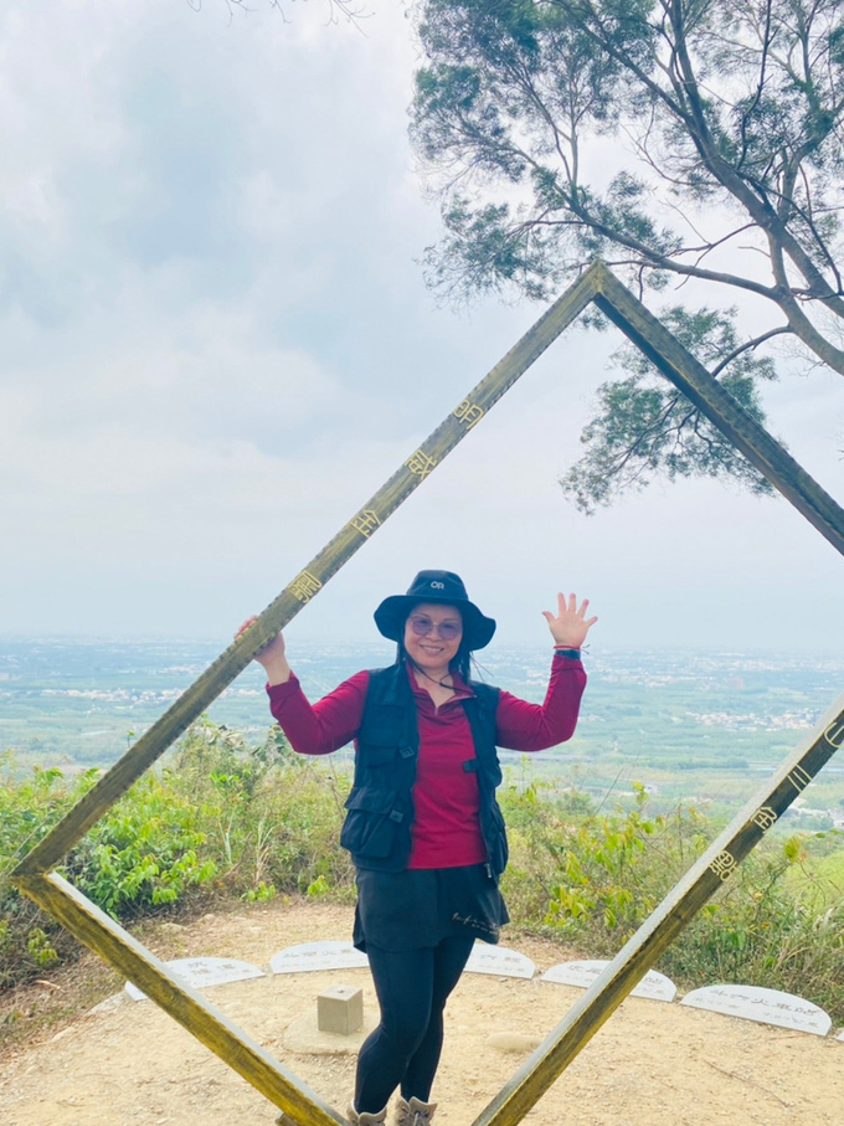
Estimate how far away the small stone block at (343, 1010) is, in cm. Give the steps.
Endpoints: (340, 986), (340, 1036)
Actual size ~ 24.2 cm
Size in the image = 1036 - 986 = 50 px
Focal length ~ 840 px
Depth = focal length * actual size / size in the image = 840 * 24.2 / 50 = 406.6 cm
